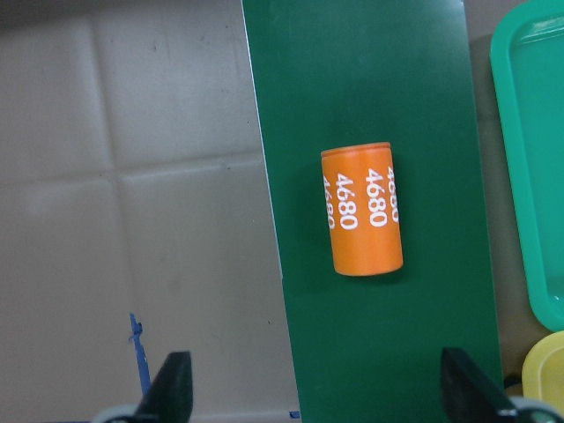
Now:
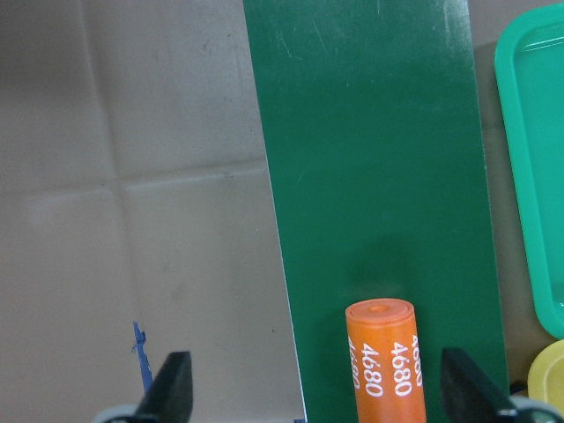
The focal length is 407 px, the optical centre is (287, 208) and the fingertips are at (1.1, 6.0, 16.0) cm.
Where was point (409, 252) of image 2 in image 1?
[405, 246]
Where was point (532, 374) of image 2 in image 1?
[527, 368]
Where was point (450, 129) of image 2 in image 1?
[445, 120]
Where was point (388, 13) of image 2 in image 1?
[385, 4]
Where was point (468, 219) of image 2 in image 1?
[462, 212]
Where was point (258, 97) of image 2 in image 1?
[256, 88]
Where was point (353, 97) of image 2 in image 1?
[349, 87]
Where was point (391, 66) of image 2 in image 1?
[387, 56]
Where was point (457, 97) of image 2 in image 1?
[452, 89]
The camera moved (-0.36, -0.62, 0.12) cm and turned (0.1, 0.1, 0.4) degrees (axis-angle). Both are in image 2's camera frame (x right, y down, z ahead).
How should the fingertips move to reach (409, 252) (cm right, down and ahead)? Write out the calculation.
Match in image 1: (405, 246)
Lens distortion: small
Corrected for the turn = (405, 246) rotated by (-0.1, -0.1, -0.4) degrees = (405, 246)
Disparity in y = 246 - 252 = -6 px, too small to triangulate
Depth ≈ 28.7 cm
Right of the camera = (x - centre x) × depth / focal length = (409 - 287) × 28.7 / 407 = 8.6 cm
Down from the camera = (y - centre y) × depth / focal length = (252 - 208) × 28.7 / 407 = 3.1 cm
From the fingertips = (right, down, depth) - fingertips = (8.6, 3.1, 28.7) - (1.1, 6.0, 16.0) = (7.5, -2.9, 12.7) cm
Between the fingers? no
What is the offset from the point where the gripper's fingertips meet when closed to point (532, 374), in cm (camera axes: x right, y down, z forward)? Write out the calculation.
Match in image 1: (527, 368)
Lens distortion: small
Corrected for the turn = (527, 368) rotated by (-0.1, -0.1, -0.4) degrees = (527, 367)
Disparity in y = 367 - 374 = -7 px, too small to triangulate
Depth ≈ 32.4 cm
Right of the camera = (x - centre x) × depth / focal length = (532 - 287) × 32.4 / 407 = 19.5 cm
Down from the camera = (y - centre y) × depth / focal length = (374 - 208) × 32.4 / 407 = 13.2 cm
From the fingertips = (right, down, depth) - fingertips = (19.5, 13.2, 32.4) - (1.1, 6.0, 16.0) = (18.4, 7.2, 16.4) cm
Between the fingers? no
